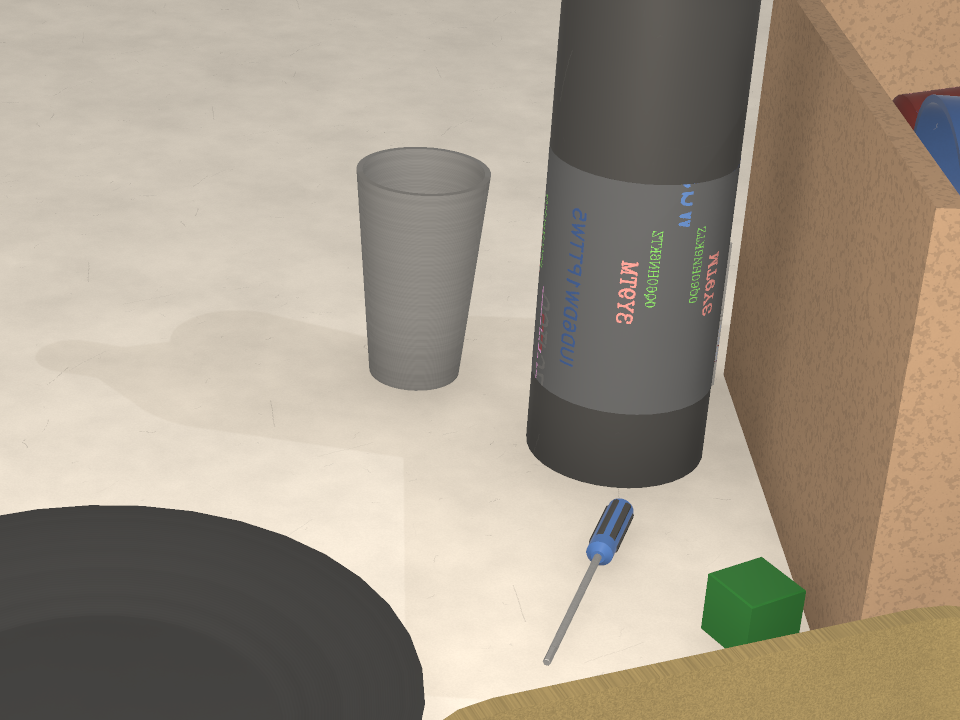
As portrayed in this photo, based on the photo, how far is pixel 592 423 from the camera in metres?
0.884

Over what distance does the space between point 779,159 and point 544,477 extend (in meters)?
0.188

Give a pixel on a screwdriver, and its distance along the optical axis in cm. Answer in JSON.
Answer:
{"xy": [598, 555], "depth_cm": 82.7}

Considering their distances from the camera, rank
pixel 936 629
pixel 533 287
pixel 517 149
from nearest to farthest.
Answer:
pixel 936 629 < pixel 533 287 < pixel 517 149

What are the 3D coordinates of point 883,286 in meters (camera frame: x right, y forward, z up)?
(0.151, 0.705, 0.028)

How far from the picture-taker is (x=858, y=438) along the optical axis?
28.84 inches

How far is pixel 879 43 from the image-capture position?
3.007 feet

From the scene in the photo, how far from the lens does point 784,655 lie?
64.9cm

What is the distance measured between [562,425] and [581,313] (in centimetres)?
6.1

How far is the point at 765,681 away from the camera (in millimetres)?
651

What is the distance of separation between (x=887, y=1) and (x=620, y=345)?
0.713ft

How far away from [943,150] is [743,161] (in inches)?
21.41

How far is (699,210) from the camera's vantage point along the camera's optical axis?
83.8 cm

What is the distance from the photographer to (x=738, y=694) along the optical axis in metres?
0.649

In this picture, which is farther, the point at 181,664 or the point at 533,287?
the point at 533,287

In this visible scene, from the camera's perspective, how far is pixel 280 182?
1.218 meters

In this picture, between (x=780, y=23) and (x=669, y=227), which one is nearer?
(x=669, y=227)

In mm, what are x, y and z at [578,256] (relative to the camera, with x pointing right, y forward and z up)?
(45, 853, 47)
